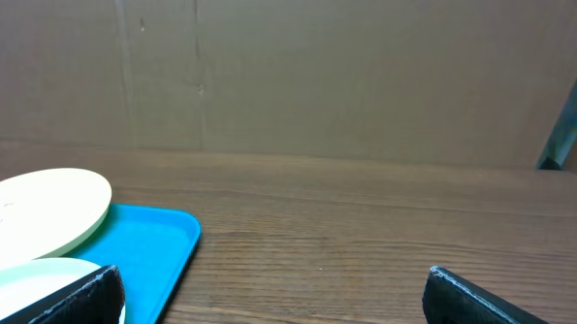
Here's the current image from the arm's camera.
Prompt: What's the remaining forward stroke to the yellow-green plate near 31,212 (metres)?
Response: approximately 0.270 m

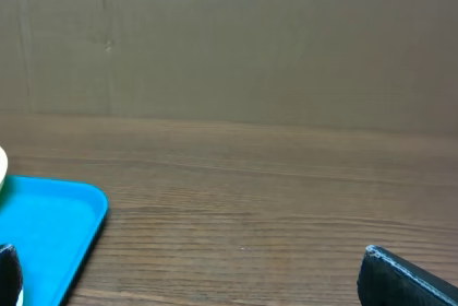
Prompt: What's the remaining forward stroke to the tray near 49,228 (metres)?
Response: approximately 0.214 m

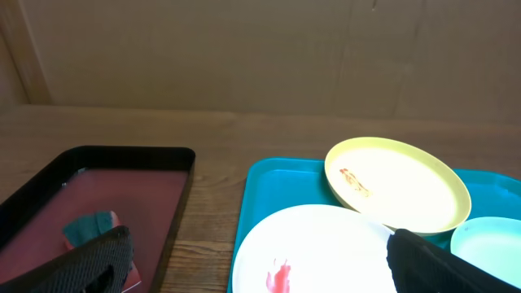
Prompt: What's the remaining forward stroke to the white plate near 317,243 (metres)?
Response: approximately 0.143 m

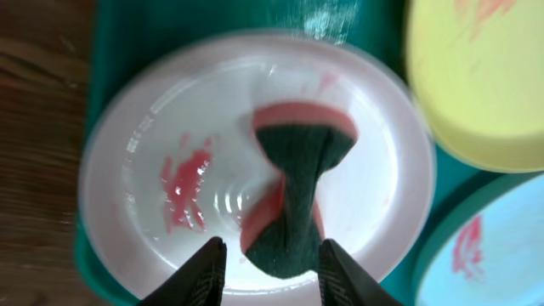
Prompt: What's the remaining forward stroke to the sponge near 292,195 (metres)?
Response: approximately 0.040 m

